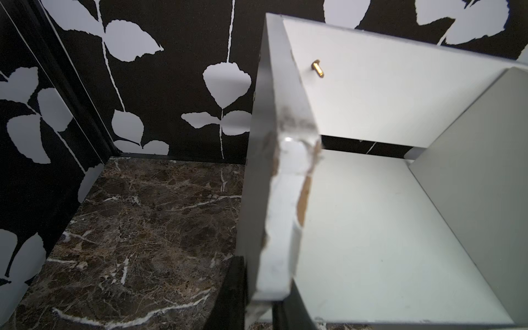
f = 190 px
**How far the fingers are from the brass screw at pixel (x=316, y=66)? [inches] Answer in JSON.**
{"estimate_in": 5.2}

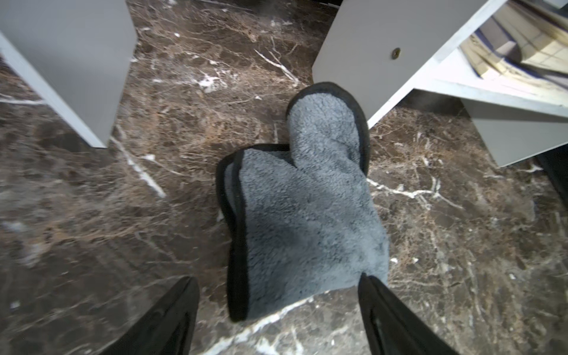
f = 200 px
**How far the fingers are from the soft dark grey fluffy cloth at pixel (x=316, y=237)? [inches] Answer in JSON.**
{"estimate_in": 2.0}

